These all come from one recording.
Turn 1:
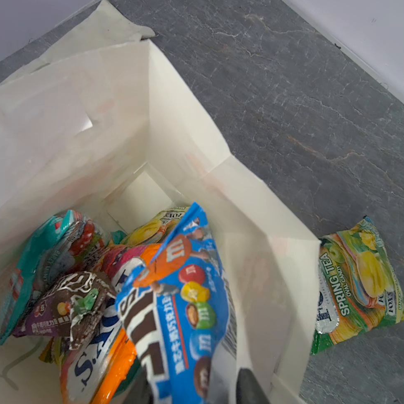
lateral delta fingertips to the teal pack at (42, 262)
Left: 12.5 centimeters.
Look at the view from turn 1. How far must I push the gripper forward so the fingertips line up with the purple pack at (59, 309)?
~9.1 centimeters.
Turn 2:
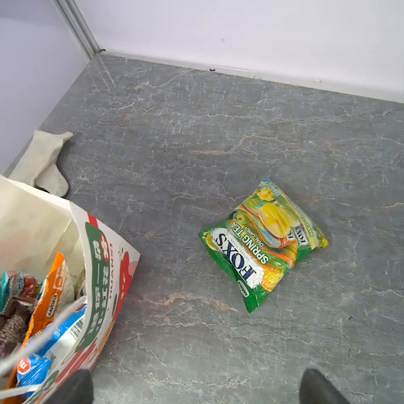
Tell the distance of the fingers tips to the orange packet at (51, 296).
~22.7 centimeters.
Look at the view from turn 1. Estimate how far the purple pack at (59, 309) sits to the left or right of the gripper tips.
Left: 9.4 centimeters.
